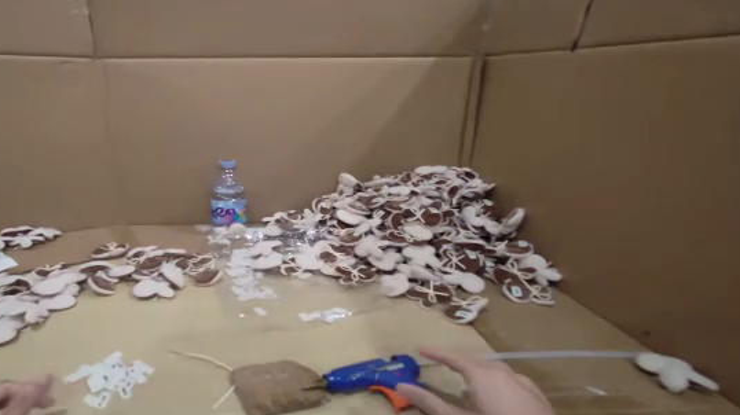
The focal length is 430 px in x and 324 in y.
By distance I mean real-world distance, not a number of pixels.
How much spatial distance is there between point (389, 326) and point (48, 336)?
42.9 centimetres

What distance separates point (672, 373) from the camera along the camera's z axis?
552mm

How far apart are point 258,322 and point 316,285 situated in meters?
0.134

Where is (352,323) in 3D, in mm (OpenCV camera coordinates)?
(-28, 199, 582)

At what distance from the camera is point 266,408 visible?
15.95 inches

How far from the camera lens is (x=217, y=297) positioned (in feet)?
1.941

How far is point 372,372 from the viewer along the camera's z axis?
1.496 ft

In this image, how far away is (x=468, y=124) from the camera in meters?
0.944

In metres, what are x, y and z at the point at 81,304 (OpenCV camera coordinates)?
(-0.397, 0.185, 0.527)

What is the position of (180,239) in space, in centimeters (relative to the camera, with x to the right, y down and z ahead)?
(-34.5, 8.1, 74.1)

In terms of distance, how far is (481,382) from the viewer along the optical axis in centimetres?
33.7

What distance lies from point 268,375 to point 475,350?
0.249 meters

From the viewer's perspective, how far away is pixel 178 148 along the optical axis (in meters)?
0.793

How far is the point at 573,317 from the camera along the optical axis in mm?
673

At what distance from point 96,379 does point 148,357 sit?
61 millimetres

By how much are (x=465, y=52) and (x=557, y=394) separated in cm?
74.8

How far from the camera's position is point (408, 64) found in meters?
0.869
